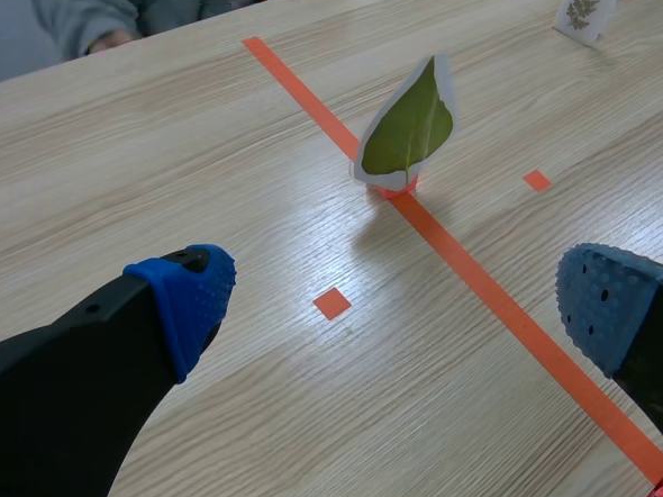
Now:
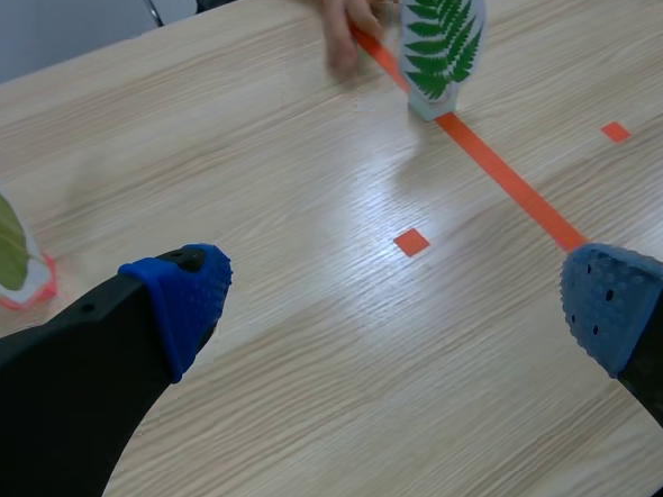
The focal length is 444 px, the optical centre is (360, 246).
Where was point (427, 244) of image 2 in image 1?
[349, 305]
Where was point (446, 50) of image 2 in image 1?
moved
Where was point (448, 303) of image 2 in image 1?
[371, 369]
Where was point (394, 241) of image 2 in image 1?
[315, 301]
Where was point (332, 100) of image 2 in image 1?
[252, 146]
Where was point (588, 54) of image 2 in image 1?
[510, 100]
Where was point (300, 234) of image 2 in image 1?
hidden
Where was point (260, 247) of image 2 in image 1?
hidden
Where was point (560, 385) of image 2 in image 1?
[484, 455]
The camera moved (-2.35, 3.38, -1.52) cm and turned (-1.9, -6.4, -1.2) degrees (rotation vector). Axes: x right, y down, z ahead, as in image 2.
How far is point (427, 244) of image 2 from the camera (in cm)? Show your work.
Match in image 1: (349, 305)
Lens distortion: small
With the camera's turn undone = (349, 305) rotated by (1.9, 6.4, 1.2) degrees = (398, 291)
Shift in y = 291 - 244 = 47 px
Pixels from centre = 291 - 246 = 45 px
Depth = (focal length * move down - pixels from centre * move ahead) / shift = (444 * 3.38 - 45 * (-1.52)) / 47 = (1500.72 - (-68.4)) / 47 = 1569.12 / 47 = 33.4 cm
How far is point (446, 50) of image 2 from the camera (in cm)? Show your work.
Match in image 1: it moved, so can't triangulate
Estimated depth: about 34.2 cm
